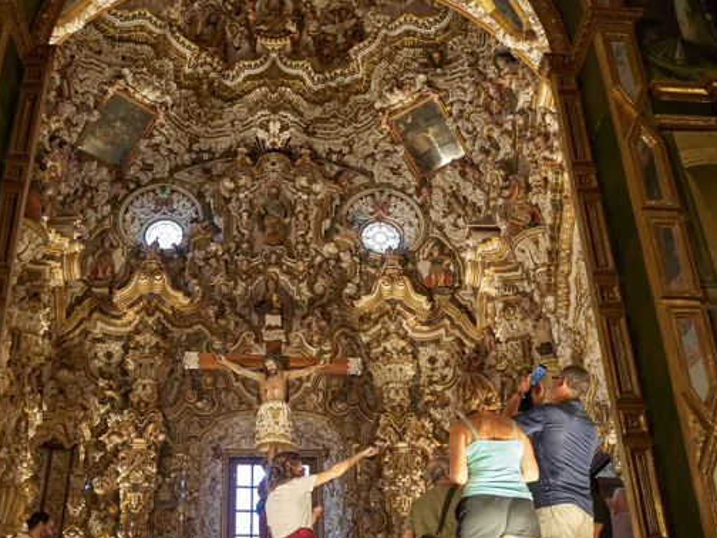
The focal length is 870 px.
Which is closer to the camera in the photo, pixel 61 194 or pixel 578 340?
pixel 578 340

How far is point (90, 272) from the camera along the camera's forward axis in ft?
48.5

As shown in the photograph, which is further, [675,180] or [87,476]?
[87,476]

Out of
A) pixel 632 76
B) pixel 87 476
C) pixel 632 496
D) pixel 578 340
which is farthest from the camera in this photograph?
pixel 87 476

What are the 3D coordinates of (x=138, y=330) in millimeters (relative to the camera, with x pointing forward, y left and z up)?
(14602, 3713, -1047)

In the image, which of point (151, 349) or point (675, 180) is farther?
point (151, 349)

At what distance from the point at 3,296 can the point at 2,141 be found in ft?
4.61

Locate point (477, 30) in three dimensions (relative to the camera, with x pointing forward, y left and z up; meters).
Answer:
(13.87, -1.87, 3.76)

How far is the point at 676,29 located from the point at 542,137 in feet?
14.2

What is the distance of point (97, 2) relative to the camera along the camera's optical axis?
8725mm

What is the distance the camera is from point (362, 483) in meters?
14.4

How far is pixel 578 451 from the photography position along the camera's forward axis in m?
5.75

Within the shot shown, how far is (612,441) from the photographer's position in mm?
10324

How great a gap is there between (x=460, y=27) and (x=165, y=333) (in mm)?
7062

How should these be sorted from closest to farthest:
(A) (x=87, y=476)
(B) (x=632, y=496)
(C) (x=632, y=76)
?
(B) (x=632, y=496)
(C) (x=632, y=76)
(A) (x=87, y=476)

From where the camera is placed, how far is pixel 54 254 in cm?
1263

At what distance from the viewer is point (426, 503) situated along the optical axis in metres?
6.37

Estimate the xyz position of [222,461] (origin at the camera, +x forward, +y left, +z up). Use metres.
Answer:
(14.67, 2.29, -3.25)

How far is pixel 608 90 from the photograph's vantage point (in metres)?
7.09

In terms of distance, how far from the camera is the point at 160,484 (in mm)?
14051

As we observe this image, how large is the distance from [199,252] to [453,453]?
10735mm

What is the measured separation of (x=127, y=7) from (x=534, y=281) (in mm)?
7784

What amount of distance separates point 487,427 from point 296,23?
1111 centimetres
